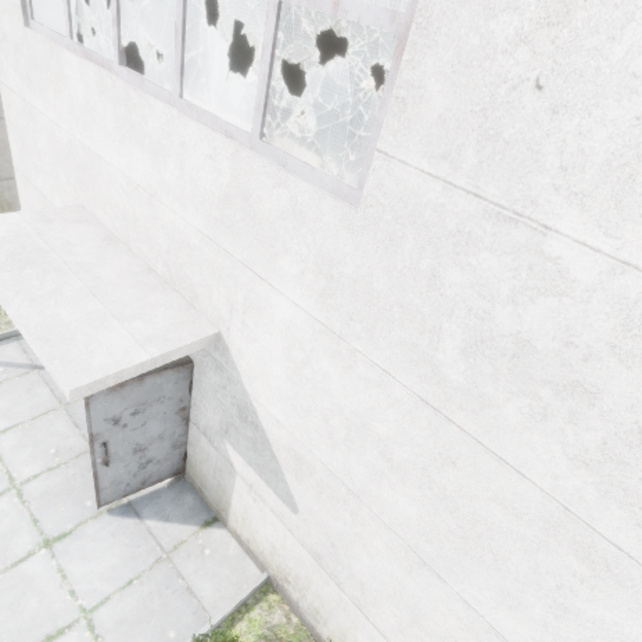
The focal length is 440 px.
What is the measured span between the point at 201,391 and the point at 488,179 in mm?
4054

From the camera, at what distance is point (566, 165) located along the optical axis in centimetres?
206

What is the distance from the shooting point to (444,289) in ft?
8.80

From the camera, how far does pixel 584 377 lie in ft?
7.56

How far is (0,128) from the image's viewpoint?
916 centimetres

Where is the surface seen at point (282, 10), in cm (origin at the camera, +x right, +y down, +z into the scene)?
(-26, -209, 296)

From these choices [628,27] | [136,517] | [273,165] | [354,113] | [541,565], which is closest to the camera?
[628,27]

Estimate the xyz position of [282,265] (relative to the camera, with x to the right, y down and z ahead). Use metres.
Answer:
(-0.32, -0.45, 3.60)

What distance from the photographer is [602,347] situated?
7.23 feet

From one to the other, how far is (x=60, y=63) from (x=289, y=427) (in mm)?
4982

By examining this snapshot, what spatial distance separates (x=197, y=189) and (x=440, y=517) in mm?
3423

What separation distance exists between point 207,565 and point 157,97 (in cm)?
540

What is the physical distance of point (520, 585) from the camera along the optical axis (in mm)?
2988

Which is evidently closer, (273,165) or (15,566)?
(273,165)

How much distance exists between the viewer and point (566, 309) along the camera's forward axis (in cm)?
226

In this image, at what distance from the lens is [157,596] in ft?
17.0

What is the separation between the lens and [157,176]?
14.6 feet

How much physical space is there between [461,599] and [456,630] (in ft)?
1.16

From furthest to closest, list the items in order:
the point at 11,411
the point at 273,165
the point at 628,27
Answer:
the point at 11,411, the point at 273,165, the point at 628,27

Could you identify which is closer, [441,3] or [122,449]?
[441,3]

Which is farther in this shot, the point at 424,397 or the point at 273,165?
the point at 273,165

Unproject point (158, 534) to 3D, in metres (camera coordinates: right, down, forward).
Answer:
(-2.12, 2.78, 5.75)

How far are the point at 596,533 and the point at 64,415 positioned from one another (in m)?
7.01
